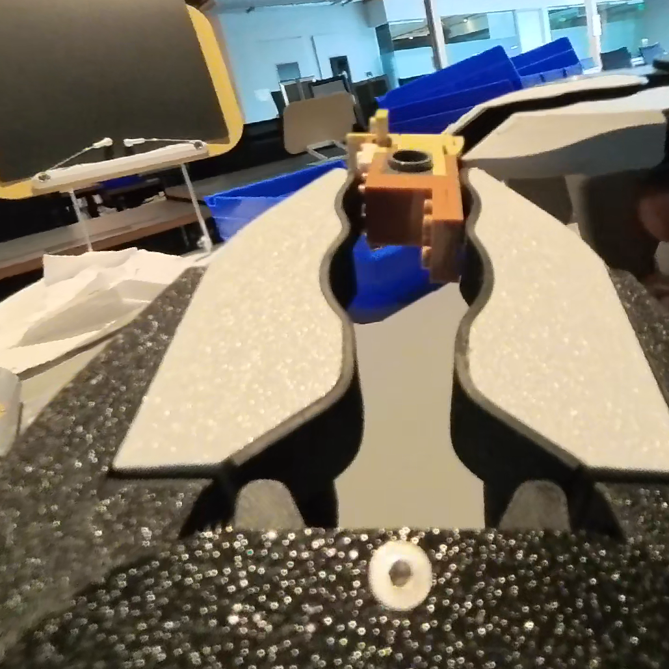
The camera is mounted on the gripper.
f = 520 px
* **the surface at [36, 78] depth beyond the surface at [563, 85] (cm):** 51.8
* **the surface at [437, 294] observed depth (cm):** 45.6
* **depth of the surface at [660, 90] (cm):** 14.1
* **greater camera distance (the surface at [404, 517], the surface at [521, 121]):** surface at [404, 517]
* **the surface at [56, 212] observed depth (cm):** 282.5
